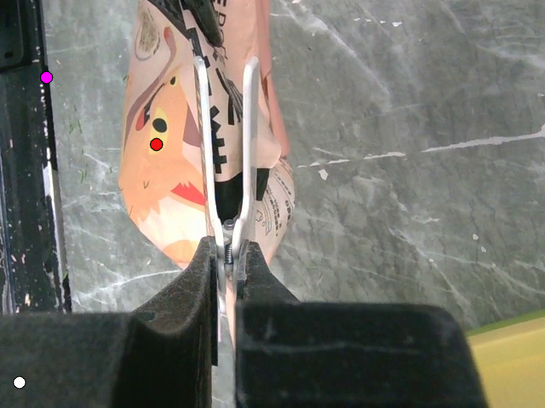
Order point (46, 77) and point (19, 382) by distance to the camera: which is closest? Point (19, 382).
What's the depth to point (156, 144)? 20 cm.
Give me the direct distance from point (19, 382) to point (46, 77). 41 cm.
